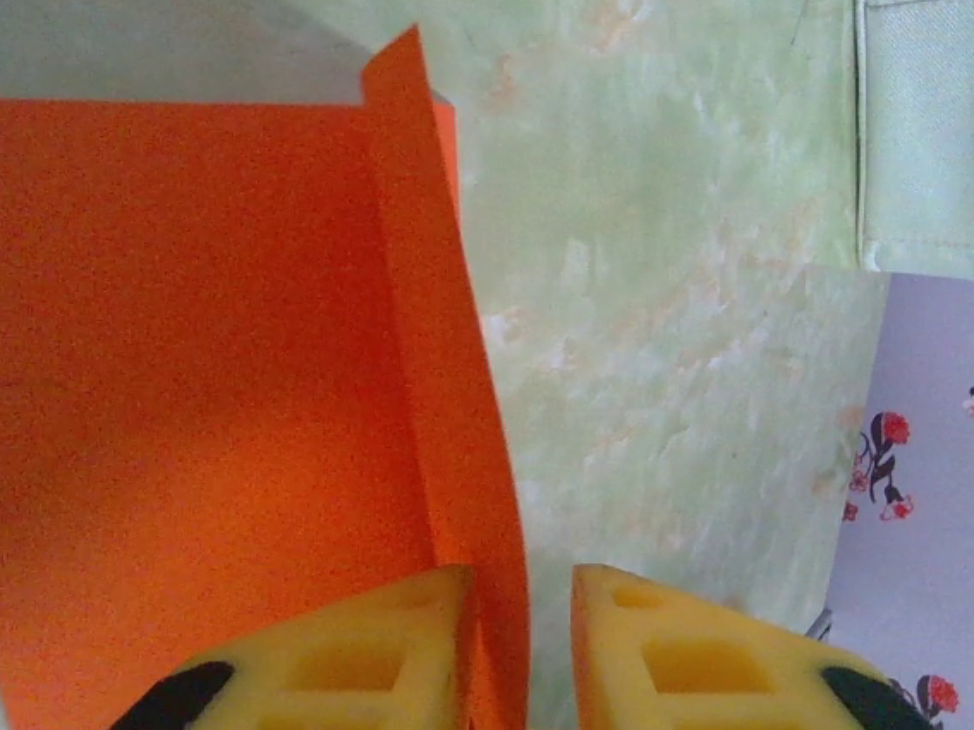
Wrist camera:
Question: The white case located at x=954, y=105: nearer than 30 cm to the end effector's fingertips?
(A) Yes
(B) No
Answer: B

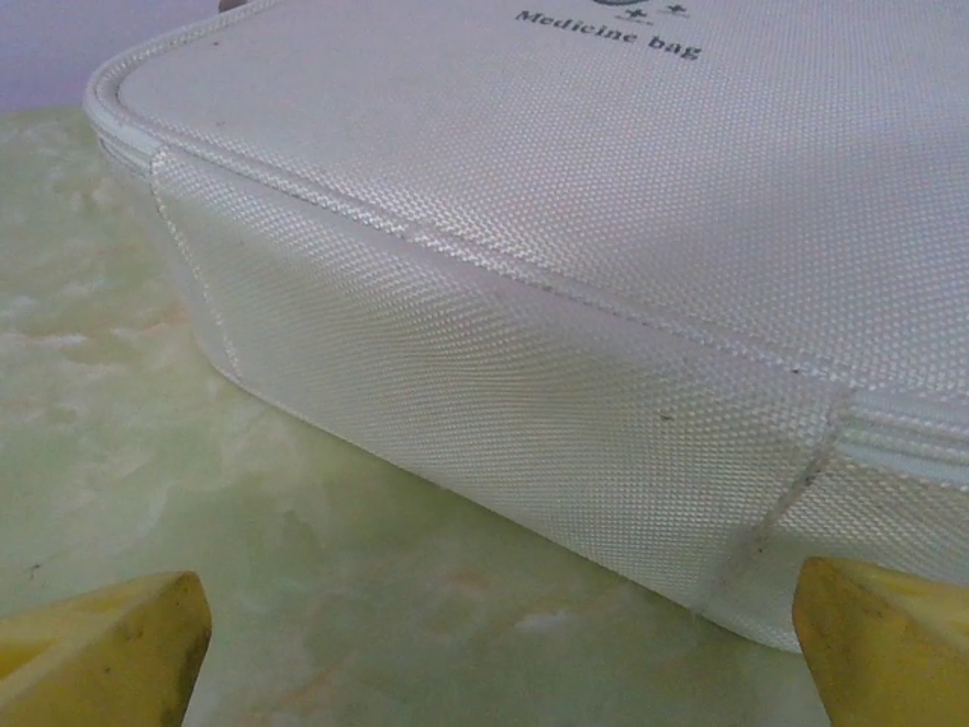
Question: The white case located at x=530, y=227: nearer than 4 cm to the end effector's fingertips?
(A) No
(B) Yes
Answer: A

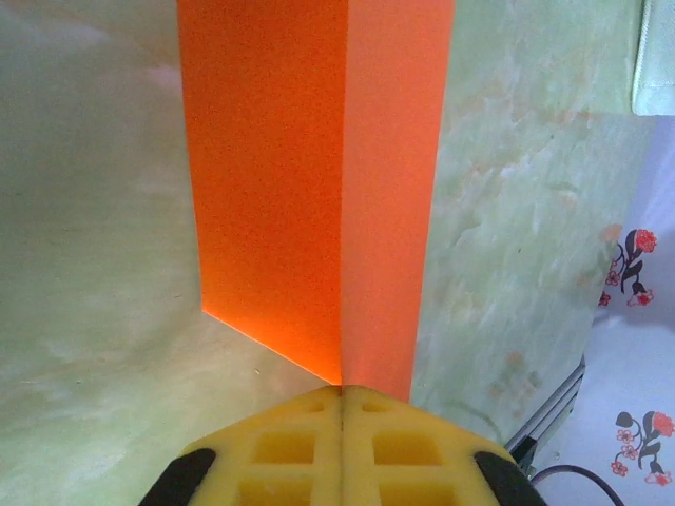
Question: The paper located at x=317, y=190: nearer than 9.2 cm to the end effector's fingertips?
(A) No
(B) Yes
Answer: B

